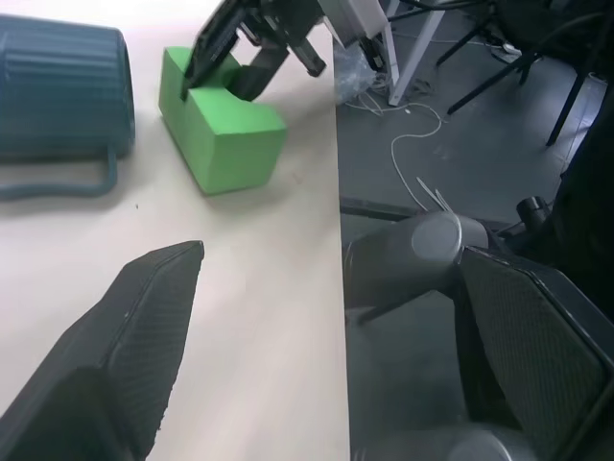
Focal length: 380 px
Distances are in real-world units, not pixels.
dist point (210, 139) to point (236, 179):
3.2 centimeters
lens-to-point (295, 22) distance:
23.2 centimeters
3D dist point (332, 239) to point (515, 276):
16.4 centimeters
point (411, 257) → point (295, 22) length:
28.4 centimeters
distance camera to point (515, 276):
7.8 centimeters
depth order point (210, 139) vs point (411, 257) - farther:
Point (411, 257)
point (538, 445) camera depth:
6.7 centimeters
